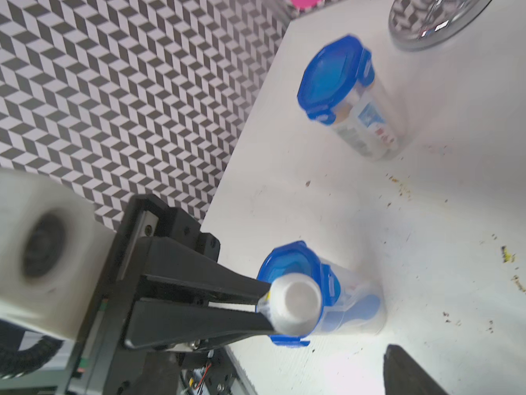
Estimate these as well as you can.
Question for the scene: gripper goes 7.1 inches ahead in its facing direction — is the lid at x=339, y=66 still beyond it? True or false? True
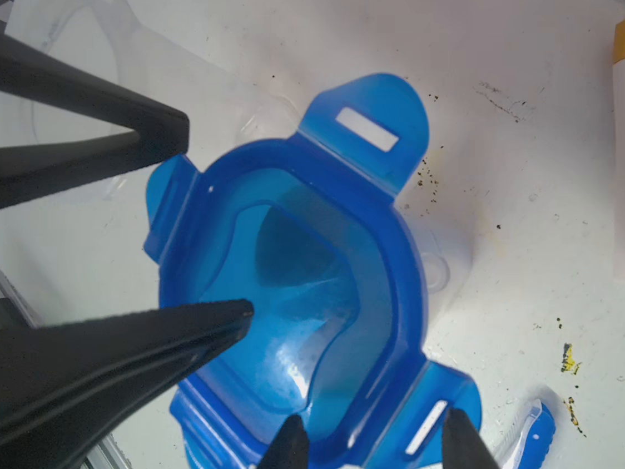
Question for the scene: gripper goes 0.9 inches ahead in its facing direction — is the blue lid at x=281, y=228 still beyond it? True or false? True
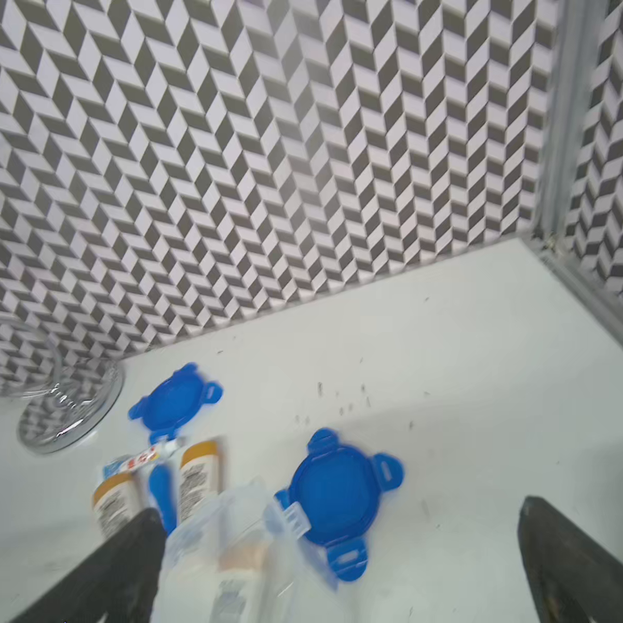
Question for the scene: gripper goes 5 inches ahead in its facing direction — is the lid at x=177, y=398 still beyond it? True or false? True
